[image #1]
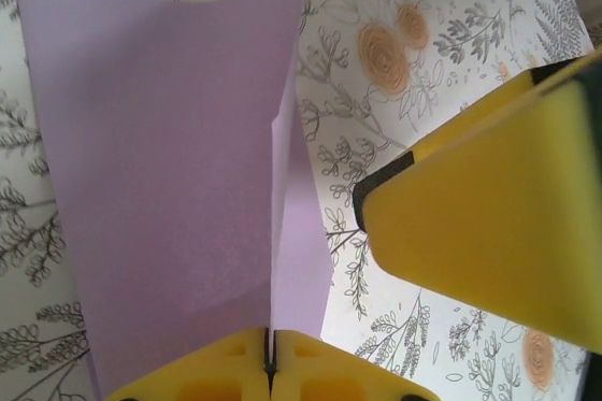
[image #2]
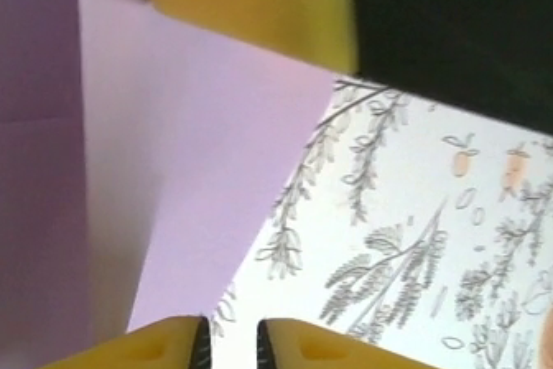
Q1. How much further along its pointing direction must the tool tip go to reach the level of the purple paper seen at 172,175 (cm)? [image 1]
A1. 5.4

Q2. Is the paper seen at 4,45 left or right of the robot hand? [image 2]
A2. left

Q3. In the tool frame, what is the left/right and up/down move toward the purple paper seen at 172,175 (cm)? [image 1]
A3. left by 3.0, up by 2.0

